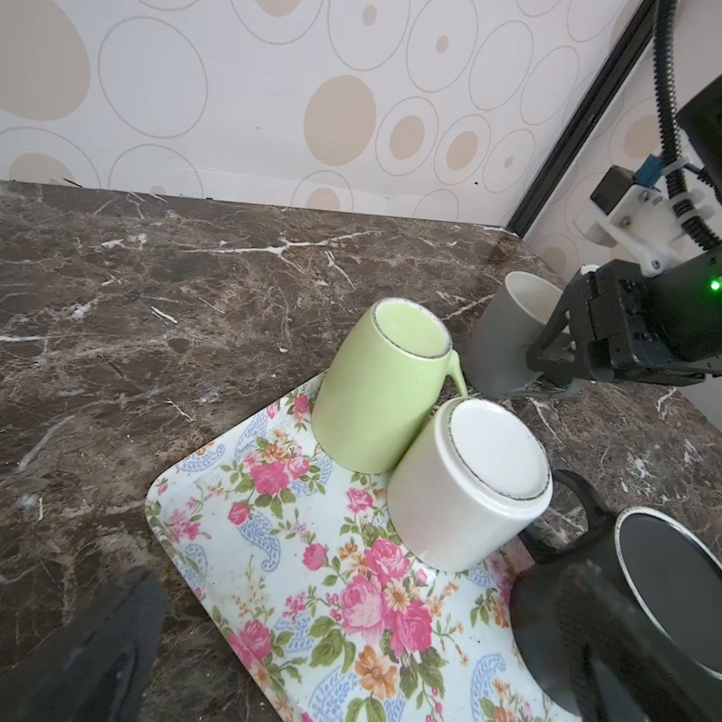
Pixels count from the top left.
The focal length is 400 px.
Input: Numbering the items starting from the image's right edge, which gets number 1, the black mug at <653, 560> or the grey mug at <496, 332>?
Output: the black mug
Input: Where should a highlight box go to cover the grey mug at <496, 332>, left or right?
Output: right
Input: From the camera's perspective, should a hand pushing the white mug at <468, 490> sideways away from the gripper start on its left or right side?
Output: left
Input: If this image loads line by line from the top down, which of the grey mug at <496, 332> or the black mug at <653, 560> appears on screen first?
Output: the grey mug
Input: From the camera's view, which side of the black mug at <653, 560> should I push, right or left, to slide it toward the green mug at <396, 359>?
Output: right
Input: If the black mug at <653, 560> and the grey mug at <496, 332> were lined up directly in front of the lens without changing how far each is from it, which would be at least partly hidden, the black mug at <653, 560> or the grey mug at <496, 332>?
Output: the grey mug
